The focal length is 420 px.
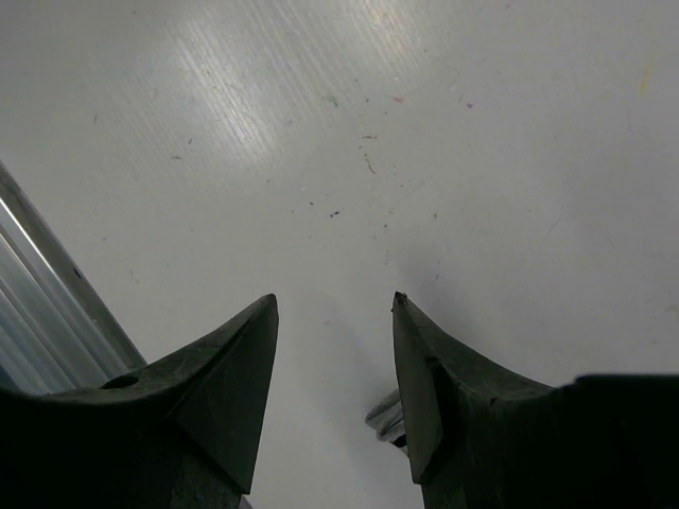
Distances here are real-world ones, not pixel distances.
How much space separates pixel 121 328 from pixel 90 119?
146mm

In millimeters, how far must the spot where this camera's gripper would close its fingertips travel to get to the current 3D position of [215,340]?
55

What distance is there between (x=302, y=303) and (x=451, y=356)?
202mm

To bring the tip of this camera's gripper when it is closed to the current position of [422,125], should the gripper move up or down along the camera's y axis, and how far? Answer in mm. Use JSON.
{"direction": "up", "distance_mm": 94}

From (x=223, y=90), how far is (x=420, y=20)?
0.406 feet

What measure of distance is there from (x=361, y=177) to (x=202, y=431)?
0.666 feet

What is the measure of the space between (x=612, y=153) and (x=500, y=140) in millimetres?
65

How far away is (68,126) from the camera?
0.27 meters

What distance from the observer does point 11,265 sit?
29.7 cm

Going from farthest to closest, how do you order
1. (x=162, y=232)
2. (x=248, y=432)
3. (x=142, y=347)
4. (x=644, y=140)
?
(x=142, y=347) > (x=162, y=232) > (x=644, y=140) > (x=248, y=432)

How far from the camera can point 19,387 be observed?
321mm

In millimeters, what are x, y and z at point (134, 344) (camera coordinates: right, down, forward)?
(-158, 68, 306)

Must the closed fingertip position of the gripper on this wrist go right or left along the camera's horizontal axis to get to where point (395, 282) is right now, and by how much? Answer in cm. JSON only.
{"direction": "right", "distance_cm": 3.6}

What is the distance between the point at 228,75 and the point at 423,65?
0.12m

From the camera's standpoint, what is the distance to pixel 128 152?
0.886 feet

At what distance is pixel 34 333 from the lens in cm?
31.0

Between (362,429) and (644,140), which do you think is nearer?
(644,140)

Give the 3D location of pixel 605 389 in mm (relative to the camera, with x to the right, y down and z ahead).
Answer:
(21, 11, 33)

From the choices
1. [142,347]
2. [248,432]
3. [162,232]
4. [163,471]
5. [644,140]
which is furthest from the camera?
[142,347]

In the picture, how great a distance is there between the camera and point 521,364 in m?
0.28

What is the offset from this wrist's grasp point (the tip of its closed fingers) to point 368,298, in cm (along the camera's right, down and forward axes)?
(1.9, 1.2, 12.9)

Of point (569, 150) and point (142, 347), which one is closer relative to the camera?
point (569, 150)

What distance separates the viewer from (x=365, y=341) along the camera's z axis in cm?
28.6

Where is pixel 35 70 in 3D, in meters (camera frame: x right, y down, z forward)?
(-0.199, -0.116, 0.263)

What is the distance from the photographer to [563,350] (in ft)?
0.90

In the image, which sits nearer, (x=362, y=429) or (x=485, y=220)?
(x=485, y=220)

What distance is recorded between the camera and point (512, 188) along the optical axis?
0.826ft
